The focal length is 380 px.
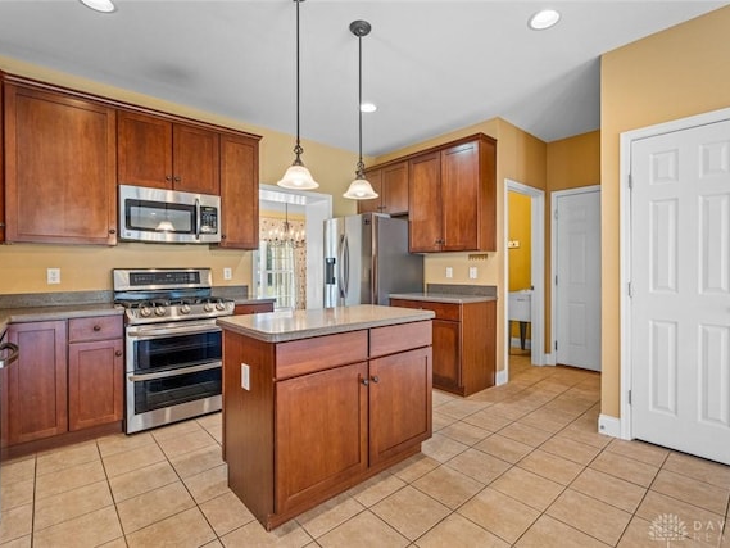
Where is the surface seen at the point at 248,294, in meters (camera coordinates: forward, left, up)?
(4.07, 1.24, -0.22)

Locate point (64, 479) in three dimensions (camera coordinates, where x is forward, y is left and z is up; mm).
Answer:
(2289, 1760, -1207)

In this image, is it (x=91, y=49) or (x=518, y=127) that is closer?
(x=91, y=49)

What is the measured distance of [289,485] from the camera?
179 centimetres

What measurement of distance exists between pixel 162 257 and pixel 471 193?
119 inches

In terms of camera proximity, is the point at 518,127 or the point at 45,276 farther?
the point at 518,127

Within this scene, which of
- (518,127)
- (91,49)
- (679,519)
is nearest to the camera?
(679,519)

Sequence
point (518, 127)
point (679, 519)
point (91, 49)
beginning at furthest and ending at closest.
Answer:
point (518, 127)
point (91, 49)
point (679, 519)

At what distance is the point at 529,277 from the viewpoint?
216 inches

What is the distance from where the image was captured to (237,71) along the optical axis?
10.00 feet

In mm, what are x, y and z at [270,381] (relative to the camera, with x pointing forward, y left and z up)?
(1737, 431, -492)

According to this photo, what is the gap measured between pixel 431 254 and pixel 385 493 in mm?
2934

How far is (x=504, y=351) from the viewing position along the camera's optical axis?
3.99 meters

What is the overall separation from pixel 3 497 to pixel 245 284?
7.67ft

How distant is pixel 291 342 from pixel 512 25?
243cm

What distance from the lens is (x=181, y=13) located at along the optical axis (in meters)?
2.38

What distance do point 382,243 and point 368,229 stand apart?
0.73ft

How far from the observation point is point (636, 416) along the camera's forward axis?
2.57 m

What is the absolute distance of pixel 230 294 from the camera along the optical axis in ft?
12.9

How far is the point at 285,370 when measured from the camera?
5.74 ft

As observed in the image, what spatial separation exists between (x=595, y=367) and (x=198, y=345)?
4.21m

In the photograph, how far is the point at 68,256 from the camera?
313 centimetres

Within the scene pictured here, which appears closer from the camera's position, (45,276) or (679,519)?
(679,519)
